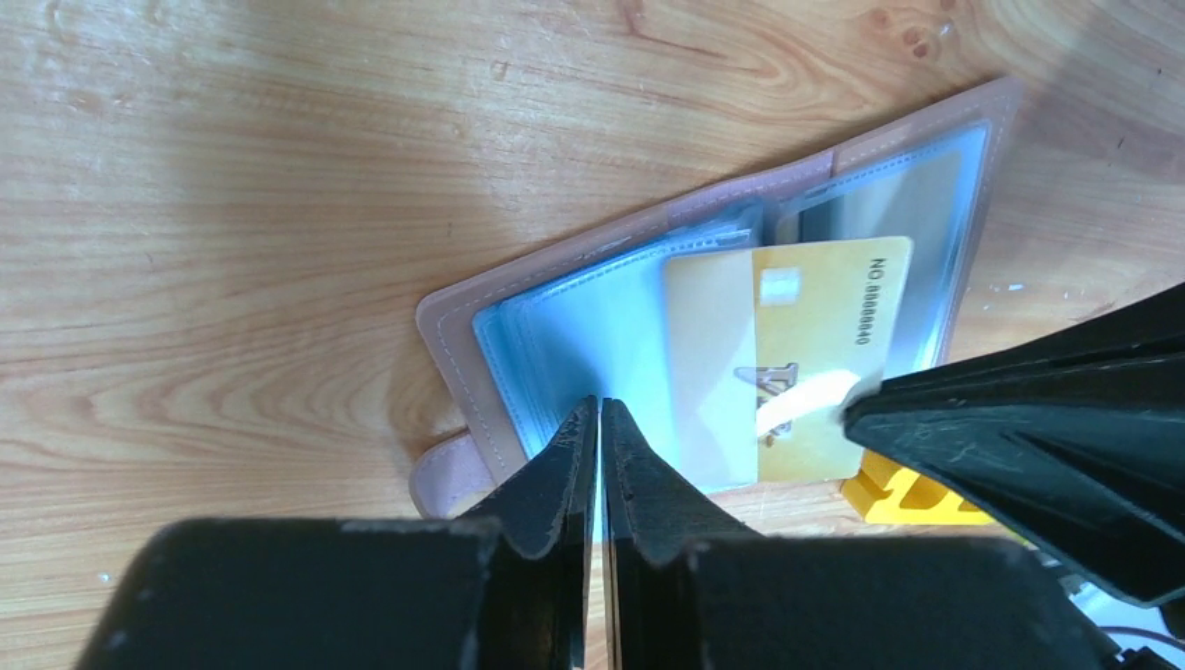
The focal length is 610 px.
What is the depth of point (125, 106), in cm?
8.7
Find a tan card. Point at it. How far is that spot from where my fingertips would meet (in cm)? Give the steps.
Where the fingertips would meet: at (597, 411), depth: about 14.9 cm
Tan card: at (779, 310), depth: about 14.5 cm
Forward = object depth - fingertip depth = 14.5 - 14.9 = -0.4 cm
Right of the fingertips: about 4.3 cm
Down from the fingertips: about -2.5 cm
Straight-line distance = sqrt(forward^2 + right^2 + down^2) = sqrt((-0.4)^2 + 4.3^2 + (-2.5)^2) = 5.0 cm
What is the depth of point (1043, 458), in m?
0.140
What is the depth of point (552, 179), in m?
0.121
